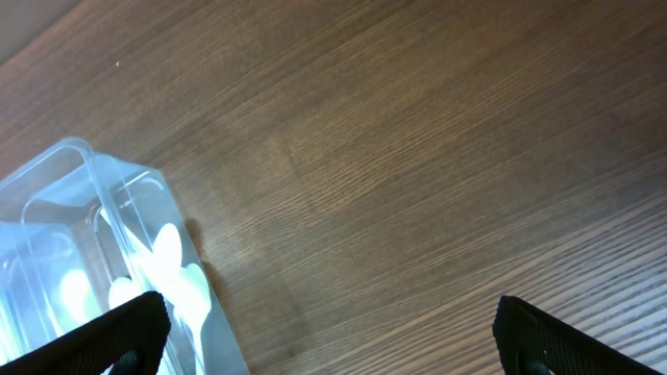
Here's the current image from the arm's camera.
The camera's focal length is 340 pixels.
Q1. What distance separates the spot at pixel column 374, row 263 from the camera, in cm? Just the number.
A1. 31.2

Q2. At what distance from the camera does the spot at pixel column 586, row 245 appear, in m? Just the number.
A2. 0.276

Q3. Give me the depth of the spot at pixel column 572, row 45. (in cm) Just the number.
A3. 29.2

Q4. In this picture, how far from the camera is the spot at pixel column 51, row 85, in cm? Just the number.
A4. 41.4

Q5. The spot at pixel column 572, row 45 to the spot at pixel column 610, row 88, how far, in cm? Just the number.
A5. 4.8

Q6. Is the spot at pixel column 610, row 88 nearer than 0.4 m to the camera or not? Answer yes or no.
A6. yes

